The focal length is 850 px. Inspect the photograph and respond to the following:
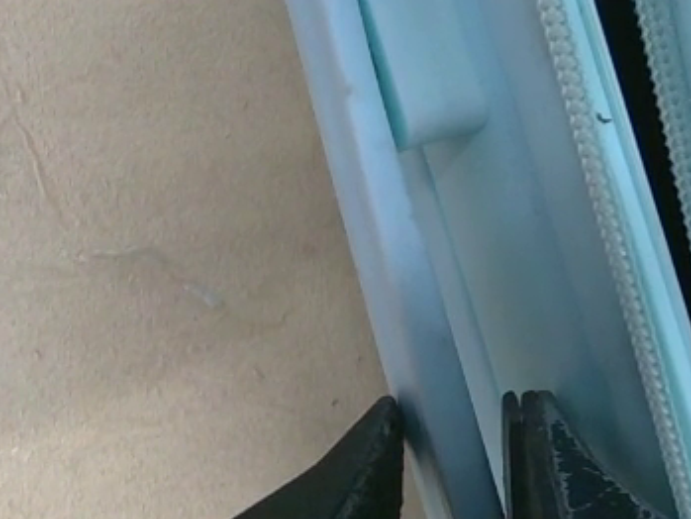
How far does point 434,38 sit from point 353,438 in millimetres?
57

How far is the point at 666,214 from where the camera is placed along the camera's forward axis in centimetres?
9.8

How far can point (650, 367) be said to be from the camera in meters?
0.099

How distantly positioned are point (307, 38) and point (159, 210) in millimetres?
83

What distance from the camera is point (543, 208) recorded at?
4.46 inches

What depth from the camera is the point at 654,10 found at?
0.094 meters

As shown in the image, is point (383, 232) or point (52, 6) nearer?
point (383, 232)

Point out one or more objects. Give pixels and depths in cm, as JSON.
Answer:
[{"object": "zip", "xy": [565, 20], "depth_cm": 9.2}, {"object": "thin mint side handle", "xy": [406, 40], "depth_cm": 11.8}]

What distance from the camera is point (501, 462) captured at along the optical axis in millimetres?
127

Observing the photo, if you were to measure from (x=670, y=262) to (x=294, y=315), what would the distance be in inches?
4.97

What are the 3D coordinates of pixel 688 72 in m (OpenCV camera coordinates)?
(0.039, -0.022, 0.093)

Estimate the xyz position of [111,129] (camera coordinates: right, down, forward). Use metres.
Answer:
(-0.050, -0.028, 0.200)

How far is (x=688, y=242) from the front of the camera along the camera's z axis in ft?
0.321

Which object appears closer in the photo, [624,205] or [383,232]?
[624,205]

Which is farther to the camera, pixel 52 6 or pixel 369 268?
pixel 52 6

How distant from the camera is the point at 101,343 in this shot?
0.661ft

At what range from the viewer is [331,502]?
9.5cm
